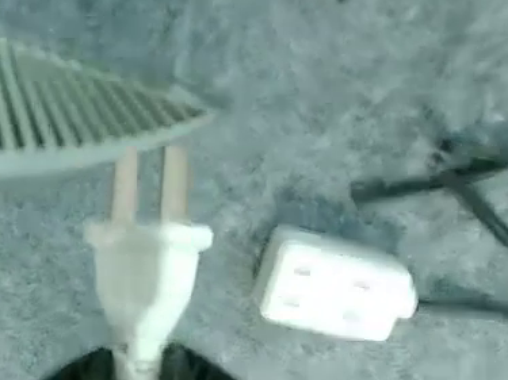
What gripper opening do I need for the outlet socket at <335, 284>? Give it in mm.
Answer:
33 millimeters.
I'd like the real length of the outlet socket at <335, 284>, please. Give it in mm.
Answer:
56 millimeters.
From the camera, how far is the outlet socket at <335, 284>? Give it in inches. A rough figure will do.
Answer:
8 inches.
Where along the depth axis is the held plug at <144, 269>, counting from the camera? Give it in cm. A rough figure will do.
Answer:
13 centimeters.
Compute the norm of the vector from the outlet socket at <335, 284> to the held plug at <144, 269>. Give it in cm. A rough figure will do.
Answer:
10 centimeters.
